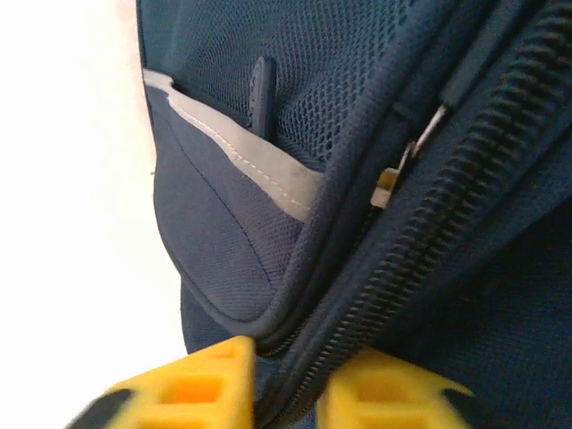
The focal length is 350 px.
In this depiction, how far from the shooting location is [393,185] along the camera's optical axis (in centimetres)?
6.7

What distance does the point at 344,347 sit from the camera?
68mm

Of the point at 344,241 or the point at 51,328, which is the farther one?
the point at 51,328

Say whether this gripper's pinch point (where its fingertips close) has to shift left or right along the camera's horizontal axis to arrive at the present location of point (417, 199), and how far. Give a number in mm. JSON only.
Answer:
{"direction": "right", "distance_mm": 22}

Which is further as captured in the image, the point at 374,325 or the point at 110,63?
the point at 110,63

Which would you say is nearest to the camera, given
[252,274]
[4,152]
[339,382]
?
[339,382]

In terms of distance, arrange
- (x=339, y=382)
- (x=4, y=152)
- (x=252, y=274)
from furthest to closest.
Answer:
1. (x=4, y=152)
2. (x=252, y=274)
3. (x=339, y=382)

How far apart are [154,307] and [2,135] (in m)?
0.307

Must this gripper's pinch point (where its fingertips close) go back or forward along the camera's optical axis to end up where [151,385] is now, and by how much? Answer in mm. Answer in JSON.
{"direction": "back", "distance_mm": 28}

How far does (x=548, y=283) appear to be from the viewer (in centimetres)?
7.5

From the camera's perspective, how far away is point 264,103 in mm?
109

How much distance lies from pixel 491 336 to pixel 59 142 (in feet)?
1.735

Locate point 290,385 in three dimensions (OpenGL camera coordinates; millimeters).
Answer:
(1, -35, -73)

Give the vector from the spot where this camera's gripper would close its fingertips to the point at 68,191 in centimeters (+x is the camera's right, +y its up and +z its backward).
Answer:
(-29.4, 7.0, -38.0)

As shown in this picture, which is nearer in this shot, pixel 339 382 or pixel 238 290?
pixel 339 382

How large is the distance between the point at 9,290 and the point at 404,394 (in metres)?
0.544

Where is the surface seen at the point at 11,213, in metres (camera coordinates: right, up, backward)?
(-0.348, 0.005, -0.443)

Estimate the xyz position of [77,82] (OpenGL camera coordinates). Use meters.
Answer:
(-0.277, 0.178, -0.463)

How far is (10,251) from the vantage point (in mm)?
447

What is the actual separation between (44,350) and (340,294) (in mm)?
562

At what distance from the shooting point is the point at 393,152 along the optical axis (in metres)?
0.067

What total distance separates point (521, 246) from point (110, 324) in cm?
56.8

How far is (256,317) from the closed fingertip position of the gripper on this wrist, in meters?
0.012

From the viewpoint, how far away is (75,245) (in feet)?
1.593

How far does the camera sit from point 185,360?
0.075 meters

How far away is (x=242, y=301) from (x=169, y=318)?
519mm

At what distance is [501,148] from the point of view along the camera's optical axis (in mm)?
55
